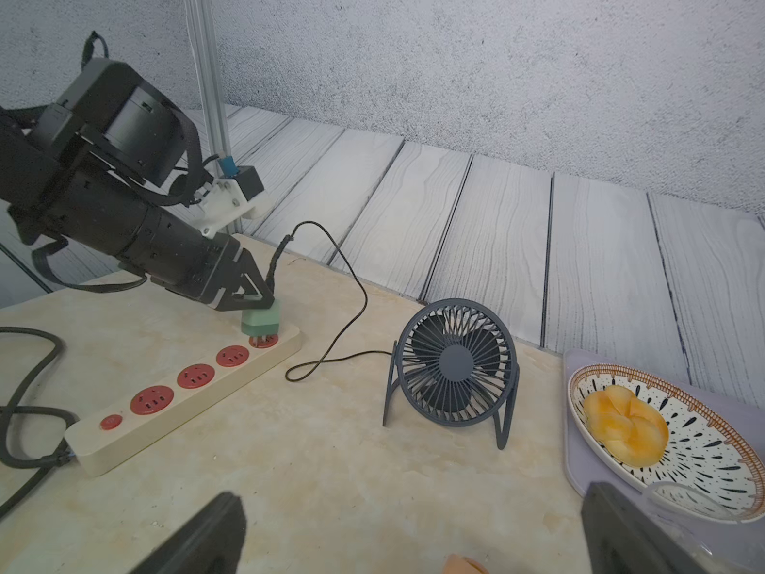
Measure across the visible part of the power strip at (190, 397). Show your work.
Real span ~ 5.5 cm
Edges: (174, 370), (200, 413)
Apparent span = sqrt((200 - 174)**2 + (413 - 370)**2) = 50 px
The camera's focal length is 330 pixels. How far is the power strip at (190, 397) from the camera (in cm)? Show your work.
Distance = focal length * real span / apparent span = 330 * 5.5 / 50 = 36.3 cm
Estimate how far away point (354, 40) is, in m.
0.637
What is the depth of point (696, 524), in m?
0.304
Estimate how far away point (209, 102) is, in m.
0.619
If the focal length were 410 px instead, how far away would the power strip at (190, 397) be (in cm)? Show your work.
Distance = focal length * real span / apparent span = 410 * 5.5 / 50 = 45.1 cm
